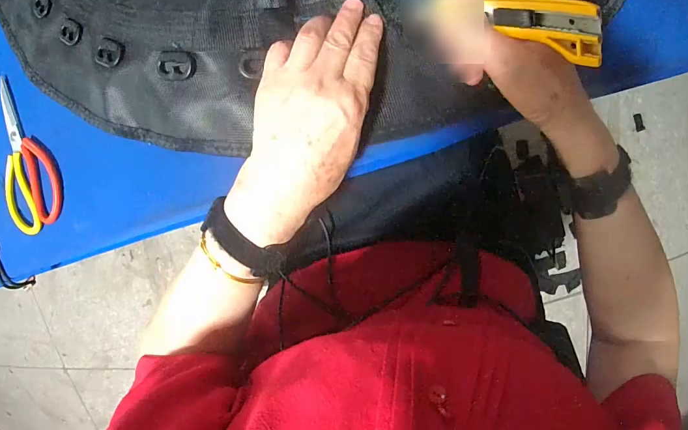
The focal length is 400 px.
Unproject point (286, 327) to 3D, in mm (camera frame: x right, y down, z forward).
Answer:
(-54, 107, 369)

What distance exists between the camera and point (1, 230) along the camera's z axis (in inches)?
16.02

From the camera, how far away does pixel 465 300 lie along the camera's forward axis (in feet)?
1.200

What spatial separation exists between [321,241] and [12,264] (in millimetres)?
439

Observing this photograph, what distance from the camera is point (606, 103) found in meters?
0.930

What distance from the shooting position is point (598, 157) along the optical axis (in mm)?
248

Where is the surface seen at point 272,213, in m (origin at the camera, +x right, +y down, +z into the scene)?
(-0.051, -0.001, 0.281)

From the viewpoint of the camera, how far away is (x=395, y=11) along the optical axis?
0.301 metres

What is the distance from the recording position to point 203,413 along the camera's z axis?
0.775ft

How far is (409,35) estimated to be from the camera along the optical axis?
0.992 feet

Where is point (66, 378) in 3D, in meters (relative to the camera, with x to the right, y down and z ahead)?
(-1.290, 0.789, 1.440)

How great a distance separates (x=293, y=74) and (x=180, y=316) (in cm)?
21.8

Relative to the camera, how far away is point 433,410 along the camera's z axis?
0.206m

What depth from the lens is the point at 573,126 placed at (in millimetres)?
245
